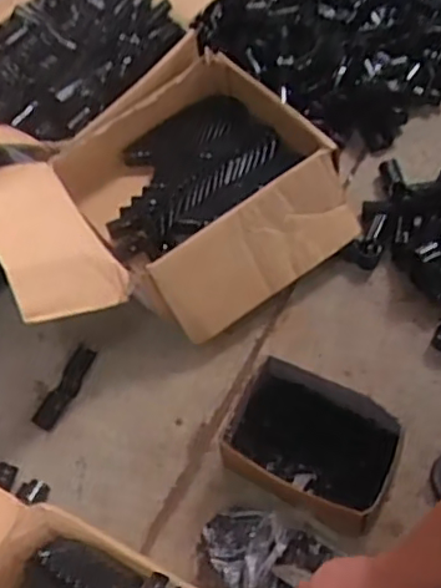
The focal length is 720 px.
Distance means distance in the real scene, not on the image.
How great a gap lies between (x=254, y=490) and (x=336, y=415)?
142mm

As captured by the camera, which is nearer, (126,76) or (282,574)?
(282,574)

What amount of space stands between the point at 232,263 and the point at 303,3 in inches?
23.52

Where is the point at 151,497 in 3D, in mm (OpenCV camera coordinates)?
(-87, 257, 893)

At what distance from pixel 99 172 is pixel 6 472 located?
47.5 cm

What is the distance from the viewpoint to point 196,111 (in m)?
1.123

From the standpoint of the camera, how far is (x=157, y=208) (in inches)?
41.41

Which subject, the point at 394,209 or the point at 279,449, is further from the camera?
the point at 394,209

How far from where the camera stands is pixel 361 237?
105.9 centimetres

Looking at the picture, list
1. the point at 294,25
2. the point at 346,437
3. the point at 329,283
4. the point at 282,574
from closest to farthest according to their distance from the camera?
the point at 282,574 < the point at 346,437 < the point at 329,283 < the point at 294,25

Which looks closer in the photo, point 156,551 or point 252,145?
point 156,551

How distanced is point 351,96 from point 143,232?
42.5 cm

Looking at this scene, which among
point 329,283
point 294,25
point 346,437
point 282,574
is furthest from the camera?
point 294,25

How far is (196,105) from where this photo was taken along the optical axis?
1.119 metres

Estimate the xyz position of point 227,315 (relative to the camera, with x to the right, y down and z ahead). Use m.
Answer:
(0.010, 0.030, 0.982)

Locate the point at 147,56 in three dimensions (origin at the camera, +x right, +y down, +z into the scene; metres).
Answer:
(-0.113, -0.369, 1.139)

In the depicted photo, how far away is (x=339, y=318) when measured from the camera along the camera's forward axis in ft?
3.375

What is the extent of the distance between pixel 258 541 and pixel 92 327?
1.218 feet

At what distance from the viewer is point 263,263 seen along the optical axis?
990mm

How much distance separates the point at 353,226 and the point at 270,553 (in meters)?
0.487

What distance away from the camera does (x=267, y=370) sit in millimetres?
901

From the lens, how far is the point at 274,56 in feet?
4.063

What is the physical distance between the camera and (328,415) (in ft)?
2.995
